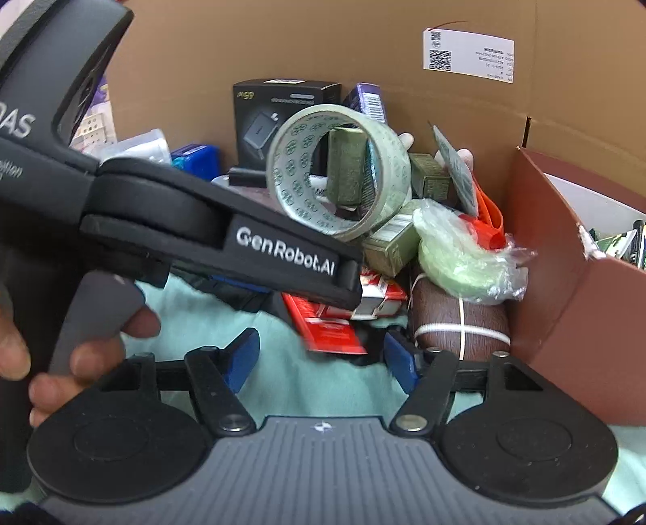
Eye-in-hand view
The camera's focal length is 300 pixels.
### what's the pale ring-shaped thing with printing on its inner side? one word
Tape

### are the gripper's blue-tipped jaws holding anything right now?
No, they're empty.

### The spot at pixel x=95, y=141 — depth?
0.481m

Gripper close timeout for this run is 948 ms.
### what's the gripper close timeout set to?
It's set to 948 ms.

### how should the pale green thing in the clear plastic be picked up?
Grip it gently around the middle so the thin plastic doesn't tear or slip.

